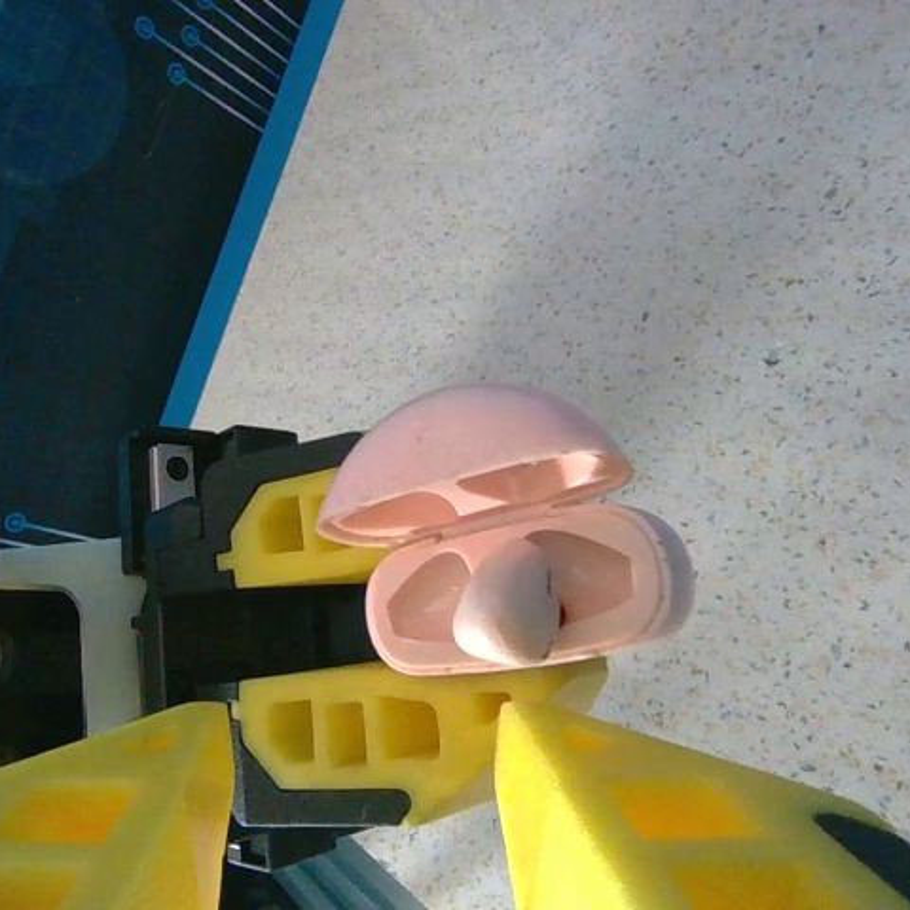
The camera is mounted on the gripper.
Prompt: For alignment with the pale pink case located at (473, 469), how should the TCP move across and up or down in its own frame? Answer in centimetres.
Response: right by 1.4 cm, up by 2.9 cm

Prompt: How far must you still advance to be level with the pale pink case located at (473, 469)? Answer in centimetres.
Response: about 1.7 cm

